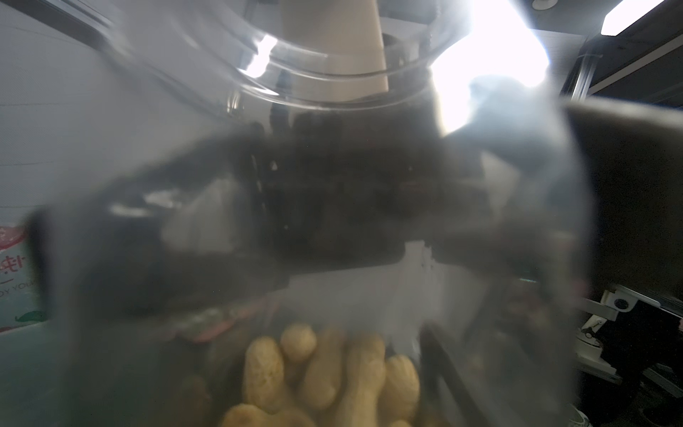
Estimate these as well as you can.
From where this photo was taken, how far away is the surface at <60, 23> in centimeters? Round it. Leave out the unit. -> 42
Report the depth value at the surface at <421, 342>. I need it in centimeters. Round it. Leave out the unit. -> 11
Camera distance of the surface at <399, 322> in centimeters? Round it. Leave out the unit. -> 11
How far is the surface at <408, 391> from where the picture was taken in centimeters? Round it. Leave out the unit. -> 7
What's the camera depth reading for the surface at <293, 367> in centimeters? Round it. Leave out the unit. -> 8
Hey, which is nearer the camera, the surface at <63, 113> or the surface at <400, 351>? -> surface at <400, 351>
